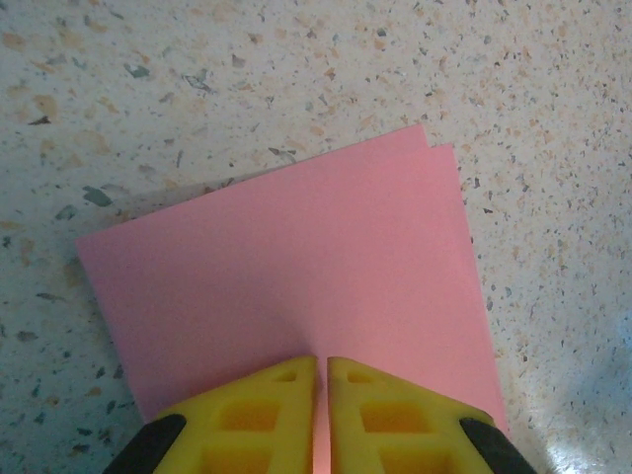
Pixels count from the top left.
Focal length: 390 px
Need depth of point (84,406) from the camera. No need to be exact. Around 7 cm
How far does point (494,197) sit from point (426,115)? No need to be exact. Around 4 cm
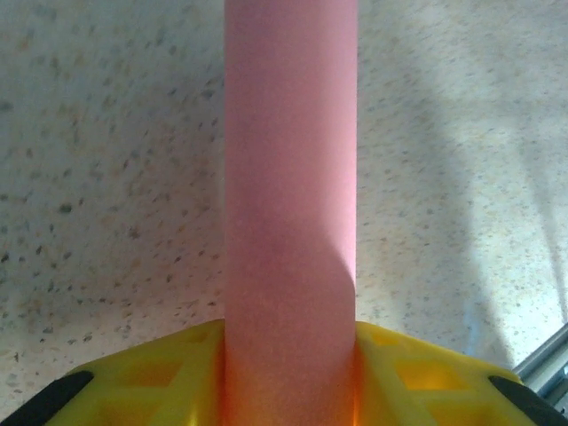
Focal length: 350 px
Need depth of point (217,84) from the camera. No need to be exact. Around 15 cm
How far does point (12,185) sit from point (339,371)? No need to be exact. Around 12 cm
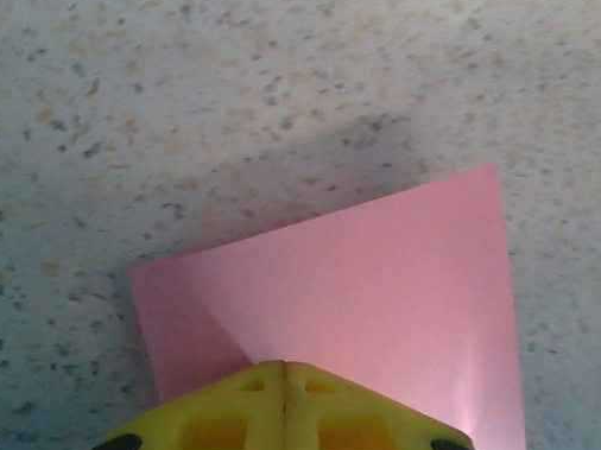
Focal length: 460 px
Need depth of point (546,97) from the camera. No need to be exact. Around 18 cm
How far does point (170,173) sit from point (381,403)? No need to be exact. Around 7 cm
